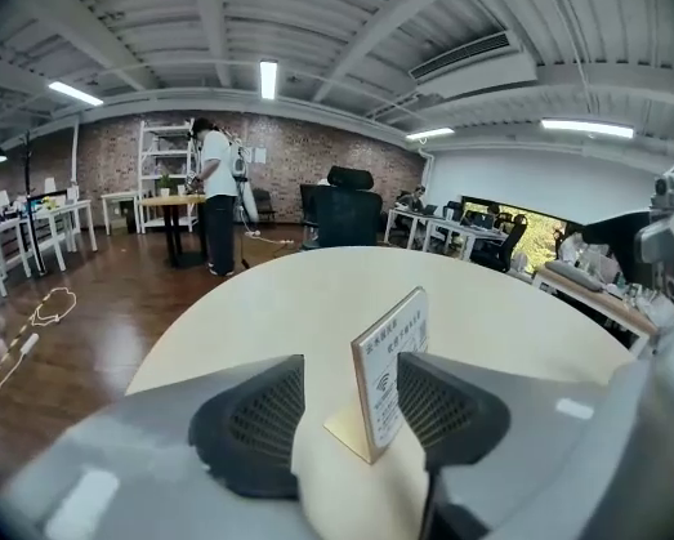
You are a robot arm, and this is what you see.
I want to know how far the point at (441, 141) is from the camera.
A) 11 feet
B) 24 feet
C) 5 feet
A

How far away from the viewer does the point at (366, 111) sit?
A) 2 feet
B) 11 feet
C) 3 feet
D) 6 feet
B

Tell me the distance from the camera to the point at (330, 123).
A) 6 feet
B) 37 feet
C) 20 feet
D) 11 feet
D

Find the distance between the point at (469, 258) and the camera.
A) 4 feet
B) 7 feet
B

